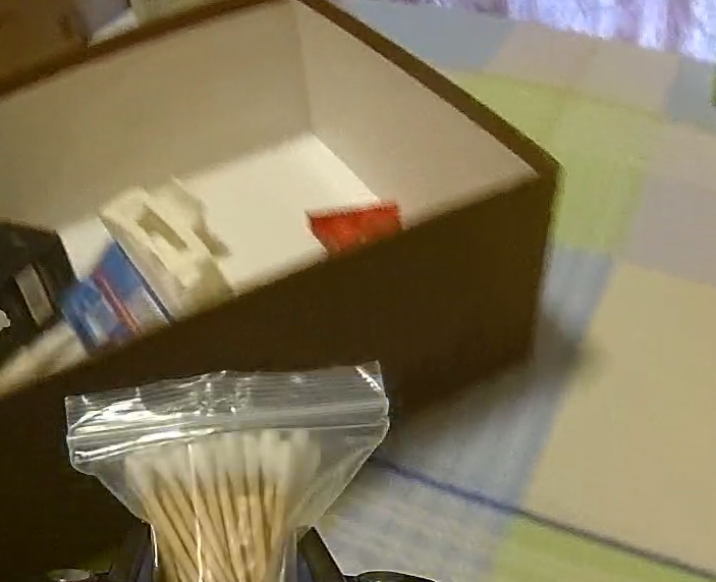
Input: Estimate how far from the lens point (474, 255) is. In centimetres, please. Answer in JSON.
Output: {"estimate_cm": 30.2}
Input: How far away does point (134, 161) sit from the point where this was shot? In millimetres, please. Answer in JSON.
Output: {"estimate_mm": 473}
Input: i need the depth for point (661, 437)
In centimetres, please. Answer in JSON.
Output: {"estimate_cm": 34.2}
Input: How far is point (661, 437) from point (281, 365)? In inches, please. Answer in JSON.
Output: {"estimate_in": 7.5}
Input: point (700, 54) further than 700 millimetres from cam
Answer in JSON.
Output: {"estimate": true}
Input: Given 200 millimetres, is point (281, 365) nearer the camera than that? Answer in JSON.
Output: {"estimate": false}
